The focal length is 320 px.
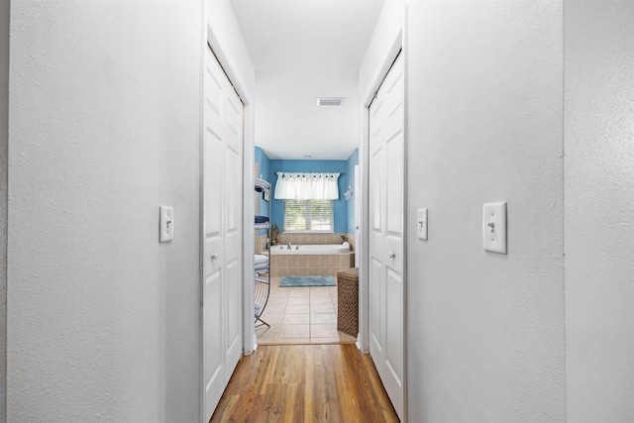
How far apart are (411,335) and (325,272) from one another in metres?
4.23

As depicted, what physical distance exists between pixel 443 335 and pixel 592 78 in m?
0.83

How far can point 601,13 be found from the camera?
527 mm

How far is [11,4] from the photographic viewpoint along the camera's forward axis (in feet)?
1.62

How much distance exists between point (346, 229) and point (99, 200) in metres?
6.49

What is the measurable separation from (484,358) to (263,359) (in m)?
1.89

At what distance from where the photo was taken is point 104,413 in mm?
749

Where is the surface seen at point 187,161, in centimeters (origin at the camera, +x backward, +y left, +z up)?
(-127, 52, 20)

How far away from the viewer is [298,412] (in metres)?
1.72

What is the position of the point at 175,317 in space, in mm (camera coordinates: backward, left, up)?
(-1161, 517, -388)

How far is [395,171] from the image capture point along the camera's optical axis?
5.66 feet

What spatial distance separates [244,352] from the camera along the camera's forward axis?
2.40 metres

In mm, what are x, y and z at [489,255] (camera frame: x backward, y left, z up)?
(-789, -430, -108)

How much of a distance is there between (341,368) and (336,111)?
2.77 meters

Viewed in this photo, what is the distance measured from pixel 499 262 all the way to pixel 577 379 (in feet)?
0.86

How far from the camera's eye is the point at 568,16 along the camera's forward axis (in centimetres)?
55

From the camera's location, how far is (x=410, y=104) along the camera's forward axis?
1.40 m

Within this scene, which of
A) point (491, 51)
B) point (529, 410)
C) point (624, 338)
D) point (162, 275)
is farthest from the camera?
point (162, 275)

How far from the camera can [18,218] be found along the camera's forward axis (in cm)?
51

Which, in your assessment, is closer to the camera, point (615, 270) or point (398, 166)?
point (615, 270)

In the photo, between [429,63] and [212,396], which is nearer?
[429,63]

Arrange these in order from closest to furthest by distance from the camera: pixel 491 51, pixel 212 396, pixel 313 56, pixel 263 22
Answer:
pixel 491 51
pixel 212 396
pixel 263 22
pixel 313 56

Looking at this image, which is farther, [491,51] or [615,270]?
[491,51]
